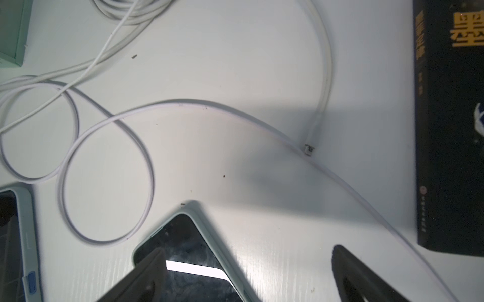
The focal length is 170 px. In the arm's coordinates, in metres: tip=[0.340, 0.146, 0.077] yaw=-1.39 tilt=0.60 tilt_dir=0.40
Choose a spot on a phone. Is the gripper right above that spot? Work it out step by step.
Phone: pixel (205, 276)
Where the gripper would land: (254, 222)
Gap right in the image ≈ -0.044 m
Gap up in the image ≈ -0.045 m
Image right, in the arm's axes = (cos(yaw), sin(yaw)) = (cos(-1.39), sin(-1.39)) = (0.180, -0.984)
Image up, in the arm's axes = (-sin(yaw), cos(yaw)) = (0.984, 0.180)
Move = gap right × image right + gap up × image up = -0.044 × (0.180, -0.984) + (-0.045) × (0.984, 0.180) = (-0.052, 0.035) m
Target = tip + move = (0.340, 0.146) + (-0.052, 0.035) = (0.288, 0.181) m
Distance to move = √((-0.052)² + 0.035²) = 0.063 m
Lined up (within 0.02 m)? 0.063 ≥ 0.02, so no
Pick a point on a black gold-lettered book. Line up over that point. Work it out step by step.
Black gold-lettered book: pixel (444, 225)
Where the gripper would land: (254, 222)
Gap right in the image ≈ 0.149 m
Gap up in the image ≈ 0.006 m
Image right, in the arm's axes = (cos(yaw), sin(yaw)) = (cos(-1.39), sin(-1.39)) = (0.180, -0.984)
Image up, in the arm's axes = (-sin(yaw), cos(yaw)) = (0.984, 0.180)
Move = gap right × image right + gap up × image up = 0.149 × (0.180, -0.984) + 0.006 × (0.984, 0.180) = (0.033, -0.146) m
Target = tip + move = (0.340, 0.146) + (0.033, -0.146) = (0.373, 0.000) m
Distance to move = √(0.033² + (-0.146)²) = 0.150 m
Already lined up (within 0.02 m)? 0.150 ≥ 0.02, so no
